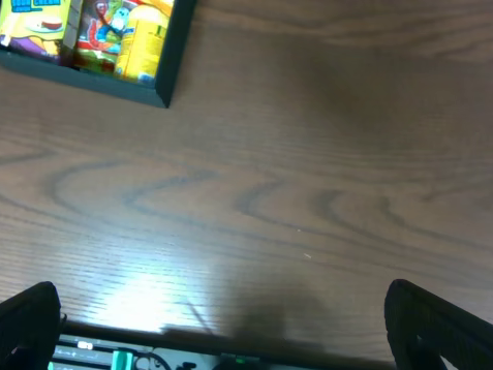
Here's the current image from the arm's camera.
Question: Need to align with the box at (154, 94): what's my horizontal and vertical correction? In centimeters, please.
Answer: Lining the jaws up with the box at (154, 94) requires a translation of 6.9 cm left and 1.0 cm up.

Question: Let me know the depth of the box at (154, 94). In centimeters, please.
Answer: From where the picture was taken, the box at (154, 94) is about 36.0 cm away.

